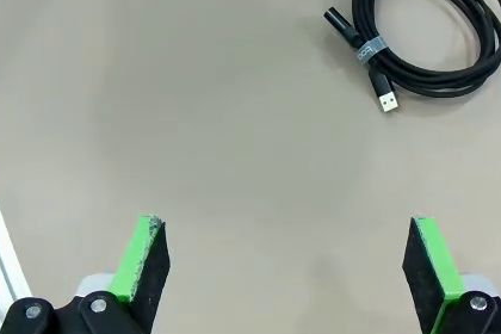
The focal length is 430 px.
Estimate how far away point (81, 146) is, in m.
0.299
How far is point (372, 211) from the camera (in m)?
0.291
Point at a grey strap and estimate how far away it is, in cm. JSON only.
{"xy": [375, 44], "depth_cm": 30.1}
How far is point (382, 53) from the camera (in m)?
0.309
